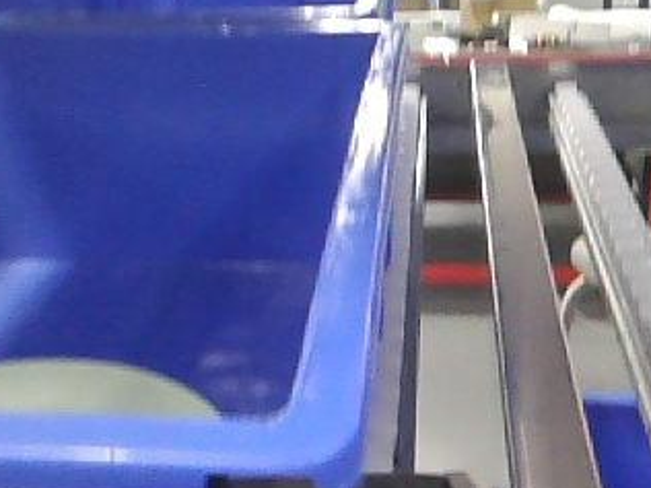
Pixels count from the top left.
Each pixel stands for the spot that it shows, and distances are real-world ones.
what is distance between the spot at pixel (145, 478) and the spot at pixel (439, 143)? That's roughly 958 mm.
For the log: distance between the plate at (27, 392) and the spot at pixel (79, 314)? It's about 159 mm.
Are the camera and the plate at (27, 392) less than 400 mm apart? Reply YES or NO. NO
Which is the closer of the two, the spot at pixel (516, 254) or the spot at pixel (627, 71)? The spot at pixel (516, 254) is closest.
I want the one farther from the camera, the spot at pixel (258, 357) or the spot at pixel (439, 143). That's the spot at pixel (439, 143).
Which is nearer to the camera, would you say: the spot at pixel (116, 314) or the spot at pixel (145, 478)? The spot at pixel (145, 478) is closer to the camera.
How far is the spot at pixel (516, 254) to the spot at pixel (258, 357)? Looks like 193 mm.
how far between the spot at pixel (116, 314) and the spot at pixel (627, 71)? That's roughly 707 mm.
